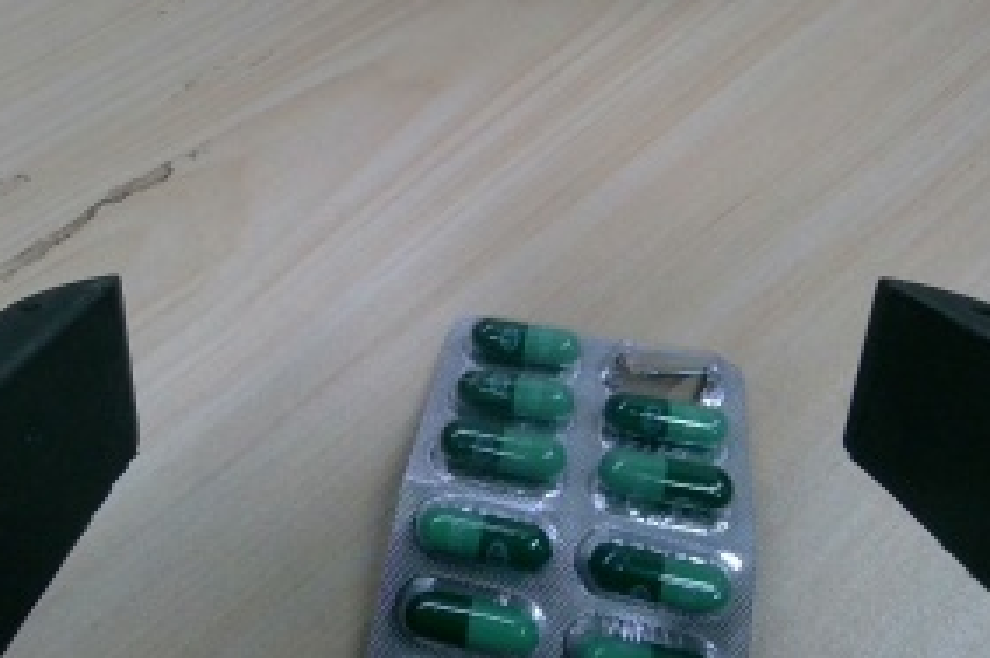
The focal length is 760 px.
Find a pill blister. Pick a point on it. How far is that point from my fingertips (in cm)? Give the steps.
Where the fingertips would meet: at (488, 302), depth: about 11.4 cm
Pill blister: at (568, 551), depth: about 12.8 cm
Ahead = object depth - fingertip depth = 12.8 - 11.4 = 1.4 cm
Right of the fingertips: about 1.5 cm
Down from the fingertips: about 4.3 cm
Distance = sqrt(ahead^2 + right^2 + down^2) = sqrt(1.4^2 + 1.5^2 + 4.3^2) = 4.8 cm
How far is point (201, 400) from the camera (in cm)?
15.7
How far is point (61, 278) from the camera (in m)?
0.18
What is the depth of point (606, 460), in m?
0.13
